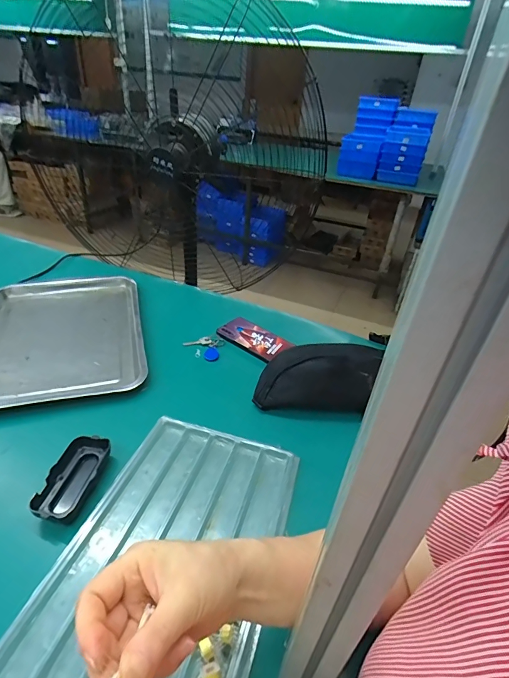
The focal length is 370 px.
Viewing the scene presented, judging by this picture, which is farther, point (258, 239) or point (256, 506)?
point (258, 239)

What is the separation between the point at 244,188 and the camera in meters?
2.757

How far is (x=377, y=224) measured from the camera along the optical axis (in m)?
2.670

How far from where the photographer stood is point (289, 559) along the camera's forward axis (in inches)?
11.38

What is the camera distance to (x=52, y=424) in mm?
576

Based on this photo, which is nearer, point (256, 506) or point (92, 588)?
point (92, 588)

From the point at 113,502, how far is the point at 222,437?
15.8 centimetres

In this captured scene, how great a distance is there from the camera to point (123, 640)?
8.65 inches

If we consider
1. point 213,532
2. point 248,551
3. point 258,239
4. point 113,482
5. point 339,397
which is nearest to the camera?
point 248,551

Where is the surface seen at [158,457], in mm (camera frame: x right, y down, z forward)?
(-130, 160, 499)

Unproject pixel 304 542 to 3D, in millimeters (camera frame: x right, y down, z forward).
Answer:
(42, 170, 308)

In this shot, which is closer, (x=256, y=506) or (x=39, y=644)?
(x=39, y=644)

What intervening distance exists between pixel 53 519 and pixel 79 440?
100mm

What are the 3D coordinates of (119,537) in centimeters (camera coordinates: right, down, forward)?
(-15.2, 22.4, 41.7)

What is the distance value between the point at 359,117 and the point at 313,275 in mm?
1050

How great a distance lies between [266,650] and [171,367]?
0.429m

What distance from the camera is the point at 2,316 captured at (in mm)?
727

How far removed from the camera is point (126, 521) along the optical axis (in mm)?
432

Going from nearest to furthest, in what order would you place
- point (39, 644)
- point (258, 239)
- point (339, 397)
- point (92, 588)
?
1. point (92, 588)
2. point (39, 644)
3. point (339, 397)
4. point (258, 239)

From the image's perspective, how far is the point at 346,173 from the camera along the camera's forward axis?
213.2 centimetres

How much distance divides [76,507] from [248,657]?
0.243m

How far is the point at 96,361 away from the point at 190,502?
330 mm

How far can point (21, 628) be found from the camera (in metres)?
0.333
